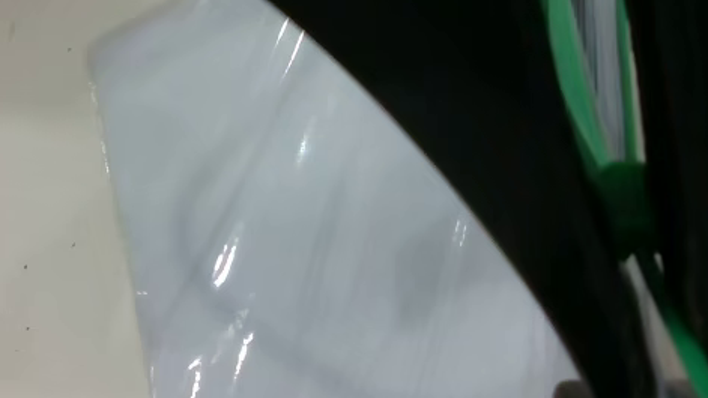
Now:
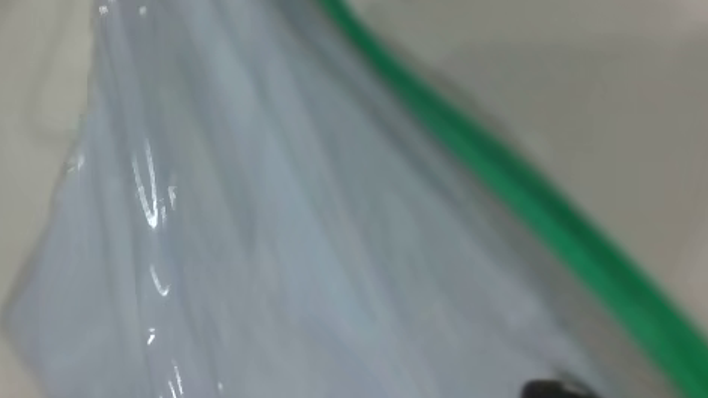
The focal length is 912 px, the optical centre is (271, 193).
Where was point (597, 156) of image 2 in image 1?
out of view
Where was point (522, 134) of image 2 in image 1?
out of view
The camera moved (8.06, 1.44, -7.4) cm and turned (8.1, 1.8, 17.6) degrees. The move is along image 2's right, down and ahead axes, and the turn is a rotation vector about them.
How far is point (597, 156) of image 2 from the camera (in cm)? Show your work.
Same point in image 1: out of view, so can't triangulate
Depth ≈ 28.5 cm
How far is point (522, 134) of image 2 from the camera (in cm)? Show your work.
Same point in image 1: out of view, so can't triangulate
Depth ≈ 30.1 cm
